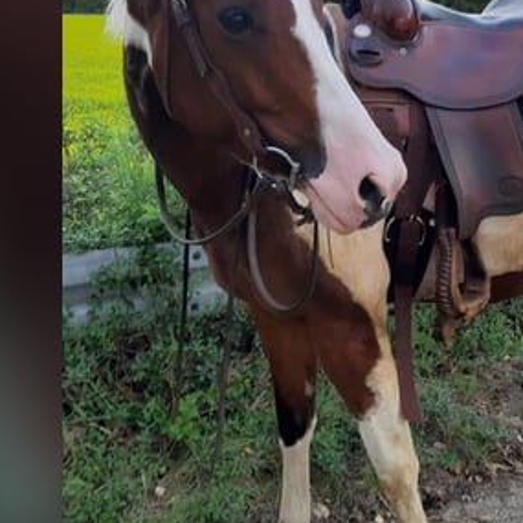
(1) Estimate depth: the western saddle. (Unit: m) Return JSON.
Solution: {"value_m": 2.23}
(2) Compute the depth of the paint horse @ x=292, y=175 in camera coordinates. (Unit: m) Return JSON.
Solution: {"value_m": 1.75}
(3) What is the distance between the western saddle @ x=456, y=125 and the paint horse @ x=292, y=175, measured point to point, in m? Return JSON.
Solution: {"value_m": 0.63}
